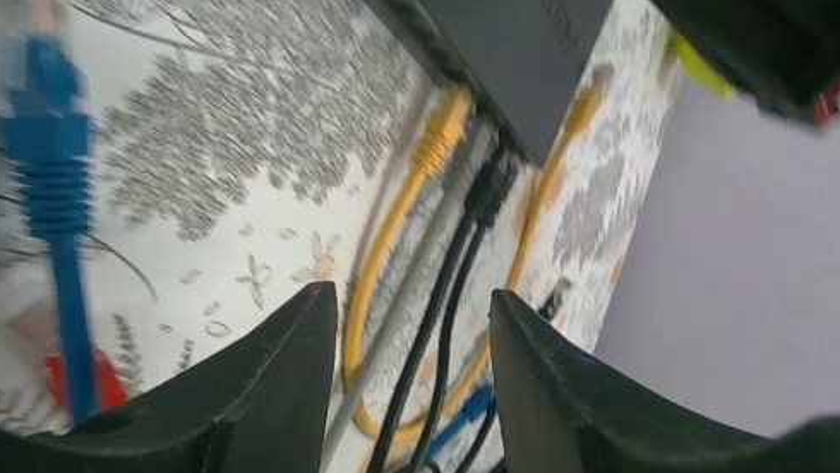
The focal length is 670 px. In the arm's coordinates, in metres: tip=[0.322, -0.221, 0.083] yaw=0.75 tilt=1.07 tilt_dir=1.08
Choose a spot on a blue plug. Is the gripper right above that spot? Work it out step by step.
Blue plug: pixel (47, 127)
Spot straight below the gripper: (205, 222)
Gap right in the image: about -0.041 m
Gap up in the image: about 0.047 m
Image right, in the arm's axes = (cos(yaw), sin(yaw)) = (cos(0.75), sin(0.75)) = (0.732, 0.682)
Image up, in the arm's axes = (-sin(yaw), cos(yaw)) = (-0.682, 0.732)
Move = gap right * image right + gap up * image up = -0.041 * (0.732, 0.682) + 0.047 * (-0.682, 0.732) = (-0.062, 0.006) m
Goal = tip + move = (0.322, -0.221) + (-0.062, 0.006) = (0.260, -0.215) m
Length of the move = sqrt((-0.062)^2 + 0.006^2) = 0.062 m
Lined up (within 0.02 m)? 0.062 >= 0.02, so no
